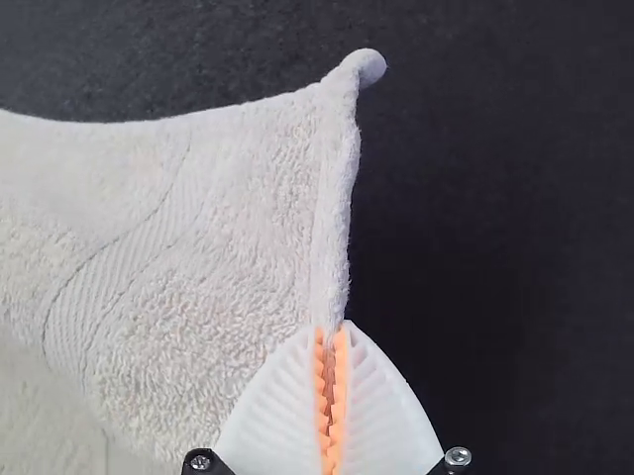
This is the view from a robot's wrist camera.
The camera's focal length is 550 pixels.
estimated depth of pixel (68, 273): 0.195 m
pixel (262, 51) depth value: 0.230 m
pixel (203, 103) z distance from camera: 0.226 m
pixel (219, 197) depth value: 0.196 m
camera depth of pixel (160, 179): 0.204 m
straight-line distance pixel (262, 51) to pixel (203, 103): 0.035 m
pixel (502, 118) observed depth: 0.199 m
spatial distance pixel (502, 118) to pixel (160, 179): 0.136 m
